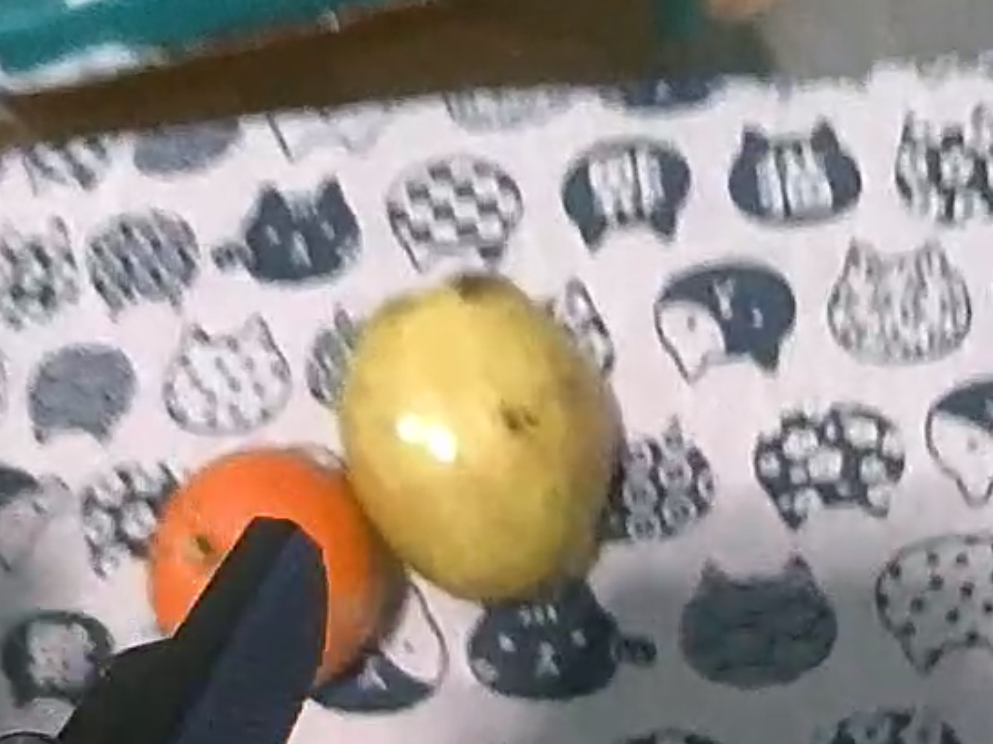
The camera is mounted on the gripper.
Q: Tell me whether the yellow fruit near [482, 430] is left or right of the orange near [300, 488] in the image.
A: Right.
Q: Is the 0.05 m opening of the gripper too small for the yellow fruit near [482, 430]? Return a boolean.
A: True
